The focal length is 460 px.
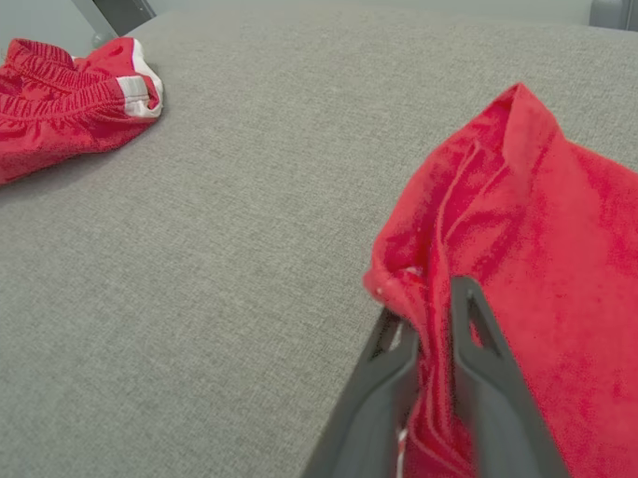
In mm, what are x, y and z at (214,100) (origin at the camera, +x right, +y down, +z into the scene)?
(-75, -103, 370)

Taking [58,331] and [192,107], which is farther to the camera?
[192,107]

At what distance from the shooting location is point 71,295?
29.6cm

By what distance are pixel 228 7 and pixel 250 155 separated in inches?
10.66

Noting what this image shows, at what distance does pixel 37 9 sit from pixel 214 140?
27.63 inches

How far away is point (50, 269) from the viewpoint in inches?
12.53

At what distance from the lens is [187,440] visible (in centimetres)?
21.1

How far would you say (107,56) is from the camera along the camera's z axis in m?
0.43

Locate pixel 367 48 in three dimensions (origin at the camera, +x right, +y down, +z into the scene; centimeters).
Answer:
(3.7, -14.3, 35.1)

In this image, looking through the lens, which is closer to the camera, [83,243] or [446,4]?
[83,243]

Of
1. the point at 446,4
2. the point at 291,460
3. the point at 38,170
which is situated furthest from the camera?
the point at 446,4

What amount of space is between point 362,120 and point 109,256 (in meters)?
0.17

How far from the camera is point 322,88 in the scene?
333 millimetres

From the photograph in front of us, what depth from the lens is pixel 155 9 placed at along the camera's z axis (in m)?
1.15

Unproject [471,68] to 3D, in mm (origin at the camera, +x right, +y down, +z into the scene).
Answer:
(100, -113, 294)

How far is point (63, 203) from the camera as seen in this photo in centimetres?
35.8

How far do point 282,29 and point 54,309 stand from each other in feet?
0.93

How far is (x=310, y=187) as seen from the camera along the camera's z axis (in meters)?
0.27

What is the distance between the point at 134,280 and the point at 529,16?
611 mm

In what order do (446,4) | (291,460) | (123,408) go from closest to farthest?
(291,460)
(123,408)
(446,4)

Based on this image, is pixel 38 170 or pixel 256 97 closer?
pixel 256 97

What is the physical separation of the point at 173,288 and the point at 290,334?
81 mm

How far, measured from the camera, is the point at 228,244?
0.27 metres
